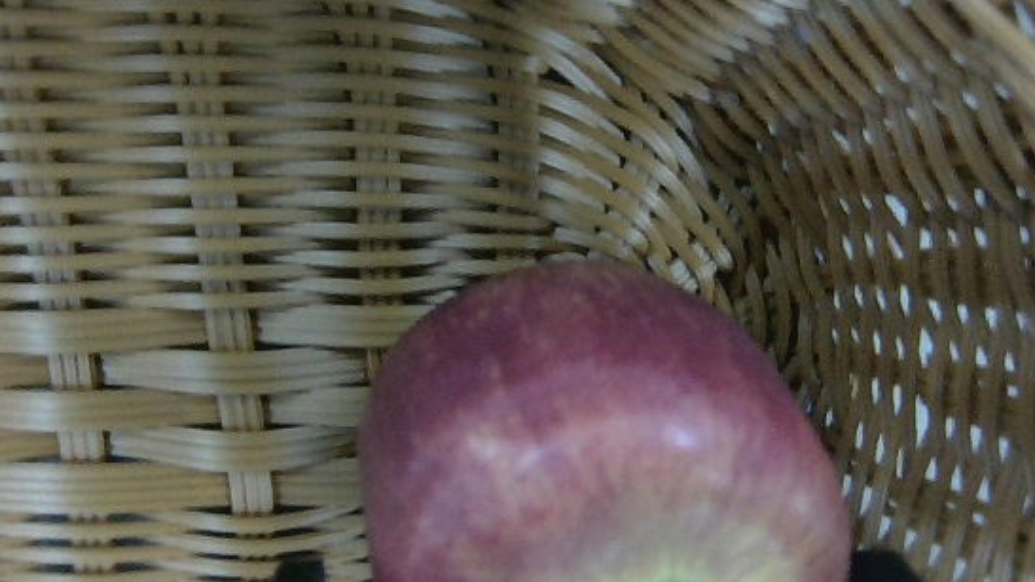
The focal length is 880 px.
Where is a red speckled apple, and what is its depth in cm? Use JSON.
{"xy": [609, 514], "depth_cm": 11.9}
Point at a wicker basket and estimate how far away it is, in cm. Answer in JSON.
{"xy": [268, 74], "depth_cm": 17.1}
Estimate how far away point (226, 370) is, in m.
0.178
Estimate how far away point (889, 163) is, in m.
0.154
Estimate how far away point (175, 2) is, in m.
0.165
